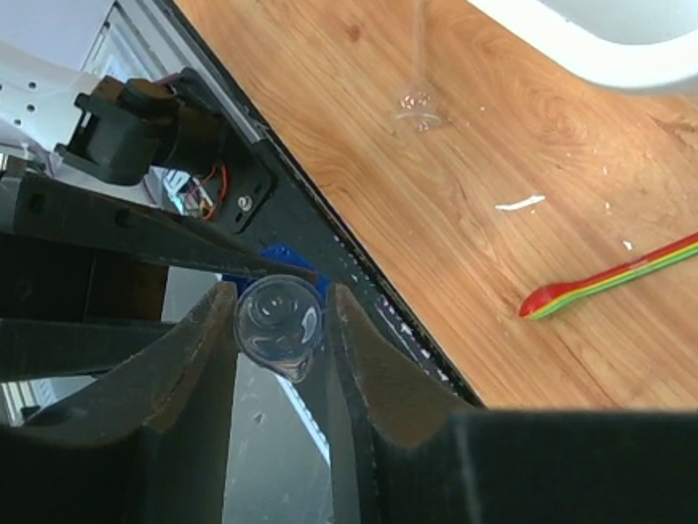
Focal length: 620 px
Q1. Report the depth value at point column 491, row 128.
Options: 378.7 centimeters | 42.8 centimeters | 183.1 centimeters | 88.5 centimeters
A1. 42.8 centimeters

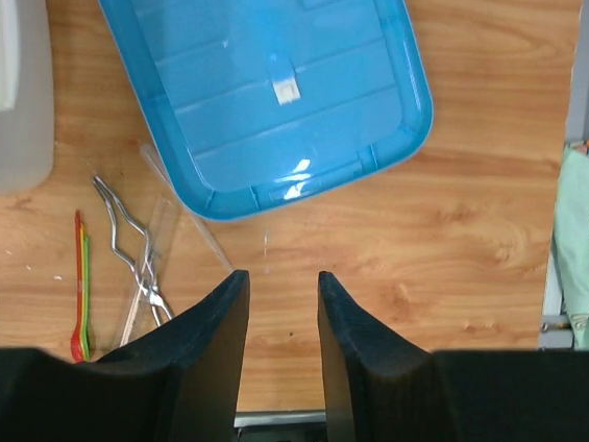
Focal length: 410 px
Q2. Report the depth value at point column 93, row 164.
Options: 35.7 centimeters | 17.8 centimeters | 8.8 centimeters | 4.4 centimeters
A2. 35.7 centimeters

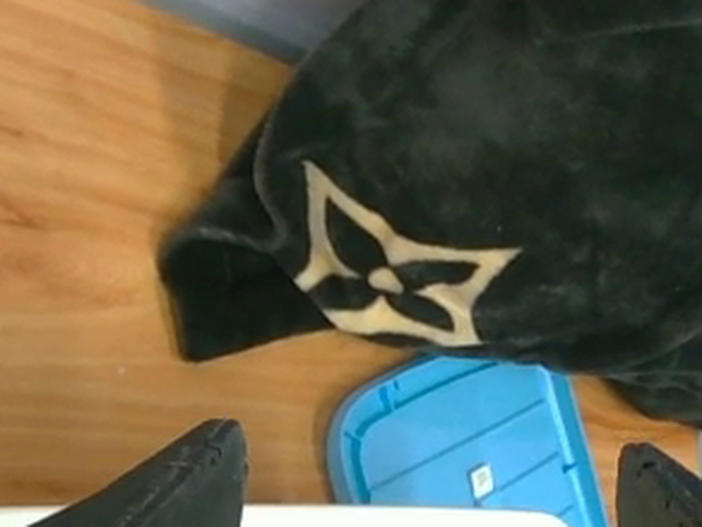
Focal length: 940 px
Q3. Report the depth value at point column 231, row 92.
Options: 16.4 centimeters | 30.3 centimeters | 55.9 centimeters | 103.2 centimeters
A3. 55.9 centimeters

